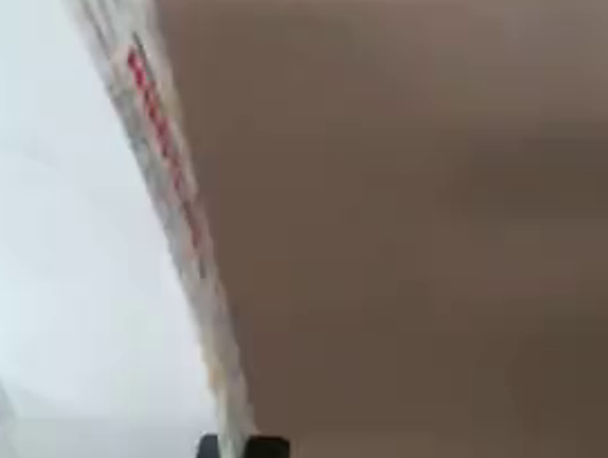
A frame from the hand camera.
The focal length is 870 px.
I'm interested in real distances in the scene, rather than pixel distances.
pixel <12, 158> / pixel <514, 97> distance ... 16 centimetres
depth margin pixel <306, 196> over pixel <12, 158> ... 9 centimetres
pixel <373, 411> distance from viewpoint ... 28 centimetres
camera-to-pixel <514, 97> distance ... 27 centimetres
closer to camera (pixel <461, 198> vs pixel <122, 97>) ... pixel <122, 97>
